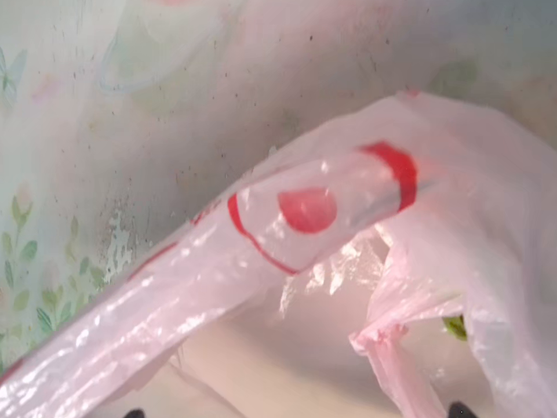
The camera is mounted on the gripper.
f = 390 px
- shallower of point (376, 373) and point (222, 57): point (376, 373)
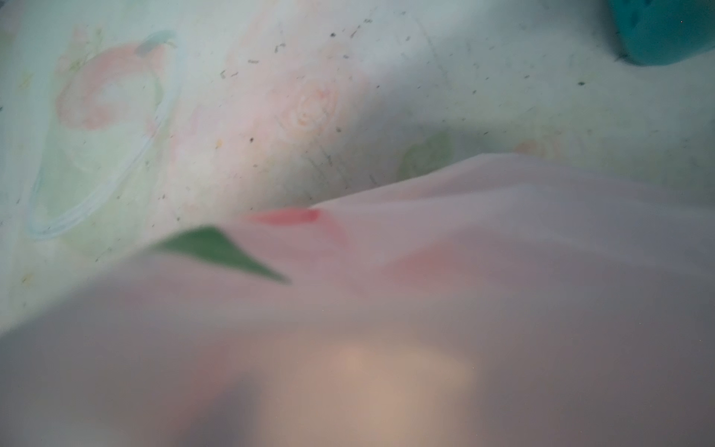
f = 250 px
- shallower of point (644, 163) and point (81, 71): point (644, 163)
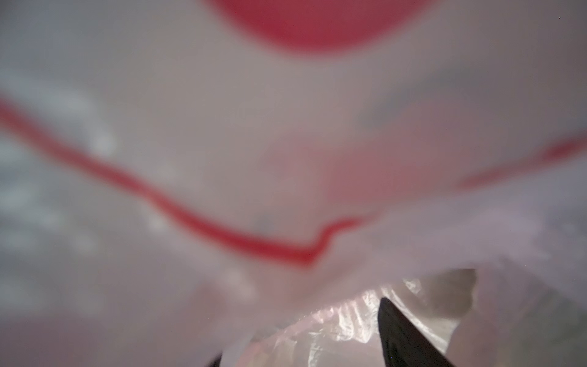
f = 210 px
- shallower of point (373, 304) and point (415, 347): point (415, 347)
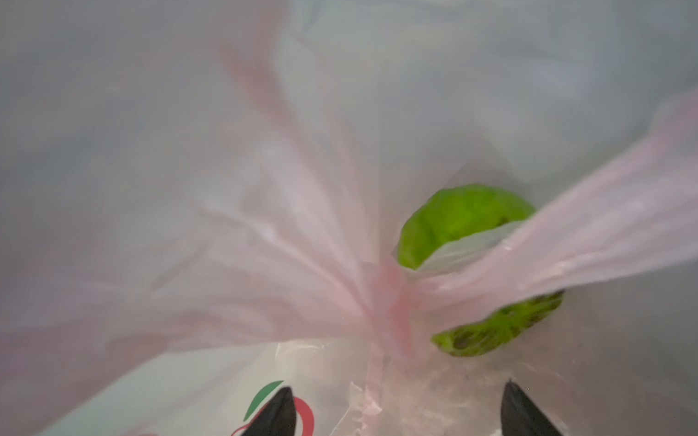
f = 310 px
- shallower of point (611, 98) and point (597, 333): point (597, 333)
